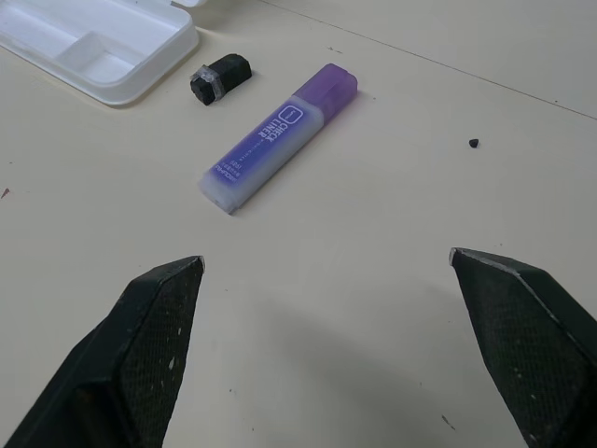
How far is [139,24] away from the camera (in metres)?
0.283

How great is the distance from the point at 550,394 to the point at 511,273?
2.3 centimetres

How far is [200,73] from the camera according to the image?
23.1 centimetres

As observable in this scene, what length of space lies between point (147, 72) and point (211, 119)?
5.8cm

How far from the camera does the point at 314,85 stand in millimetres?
221

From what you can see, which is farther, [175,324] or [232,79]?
[232,79]

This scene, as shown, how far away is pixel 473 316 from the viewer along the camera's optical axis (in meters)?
0.091

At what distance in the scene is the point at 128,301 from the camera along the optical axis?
0.225 ft

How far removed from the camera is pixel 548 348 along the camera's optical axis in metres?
0.064

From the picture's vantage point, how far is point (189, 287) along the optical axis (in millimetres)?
91

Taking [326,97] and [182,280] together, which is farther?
[326,97]

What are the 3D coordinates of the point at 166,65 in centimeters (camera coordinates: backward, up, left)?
(-25.7, 11.2, 8.9)

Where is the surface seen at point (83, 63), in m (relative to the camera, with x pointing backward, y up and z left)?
(-0.266, 0.119, 0.154)

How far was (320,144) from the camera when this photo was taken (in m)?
0.224

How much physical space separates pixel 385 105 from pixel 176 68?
5.92 inches

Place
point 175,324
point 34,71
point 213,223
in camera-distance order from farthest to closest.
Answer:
point 34,71
point 213,223
point 175,324

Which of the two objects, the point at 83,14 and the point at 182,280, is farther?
the point at 83,14

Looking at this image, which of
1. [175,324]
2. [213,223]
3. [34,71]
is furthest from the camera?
[34,71]

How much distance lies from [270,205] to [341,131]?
70 millimetres

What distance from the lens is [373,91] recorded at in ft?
0.809

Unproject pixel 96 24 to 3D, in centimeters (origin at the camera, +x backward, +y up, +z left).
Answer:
(-28.7, 15.9, 15.6)

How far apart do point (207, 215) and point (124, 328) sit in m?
0.142
